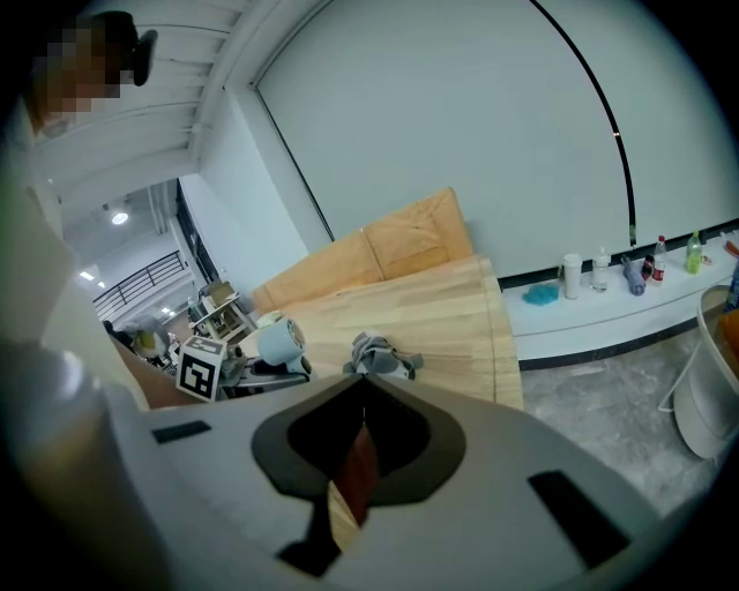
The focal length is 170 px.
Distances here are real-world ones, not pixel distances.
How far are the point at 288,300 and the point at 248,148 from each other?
1.193m

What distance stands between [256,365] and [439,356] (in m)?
0.303

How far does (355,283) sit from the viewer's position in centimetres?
93.9

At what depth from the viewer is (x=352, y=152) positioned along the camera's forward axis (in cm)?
83.9

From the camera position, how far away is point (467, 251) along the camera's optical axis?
1.978 ft

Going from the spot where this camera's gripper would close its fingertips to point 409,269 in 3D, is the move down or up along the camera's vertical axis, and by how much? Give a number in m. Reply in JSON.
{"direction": "up", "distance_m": 0.146}

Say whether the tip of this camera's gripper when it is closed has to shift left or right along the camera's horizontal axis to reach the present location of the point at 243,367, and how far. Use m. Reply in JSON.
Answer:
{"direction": "left", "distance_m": 0.187}

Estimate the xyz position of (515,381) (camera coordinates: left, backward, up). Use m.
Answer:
(-0.188, -0.168, -0.116)

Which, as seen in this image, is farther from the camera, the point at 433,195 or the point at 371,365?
the point at 433,195

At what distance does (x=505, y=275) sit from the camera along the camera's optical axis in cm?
77.4

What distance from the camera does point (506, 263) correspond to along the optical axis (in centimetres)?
74.7

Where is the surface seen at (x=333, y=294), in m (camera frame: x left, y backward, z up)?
(0.202, -1.008, -0.026)

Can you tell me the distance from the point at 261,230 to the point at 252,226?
0.143 m

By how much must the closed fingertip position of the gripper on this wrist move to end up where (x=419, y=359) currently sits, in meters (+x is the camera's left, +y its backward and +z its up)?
(-0.096, -0.174, -0.065)

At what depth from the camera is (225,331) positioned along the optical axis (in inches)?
78.58

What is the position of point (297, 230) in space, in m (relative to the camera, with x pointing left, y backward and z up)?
(0.440, -1.018, 0.377)

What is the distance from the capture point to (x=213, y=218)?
5.290 ft

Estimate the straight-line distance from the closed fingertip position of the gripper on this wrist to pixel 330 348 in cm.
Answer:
38.8

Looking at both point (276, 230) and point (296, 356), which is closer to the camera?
point (296, 356)

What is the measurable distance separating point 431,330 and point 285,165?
1.349m

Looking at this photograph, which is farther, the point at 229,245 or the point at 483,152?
the point at 229,245

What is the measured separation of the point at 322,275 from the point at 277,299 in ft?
2.342

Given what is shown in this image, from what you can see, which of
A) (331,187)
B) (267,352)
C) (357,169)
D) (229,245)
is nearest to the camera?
(267,352)

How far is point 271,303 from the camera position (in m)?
1.563

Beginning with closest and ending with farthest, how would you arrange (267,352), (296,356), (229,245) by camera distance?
(267,352), (296,356), (229,245)

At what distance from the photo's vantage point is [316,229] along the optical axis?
1.148m

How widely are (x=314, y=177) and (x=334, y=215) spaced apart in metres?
0.299
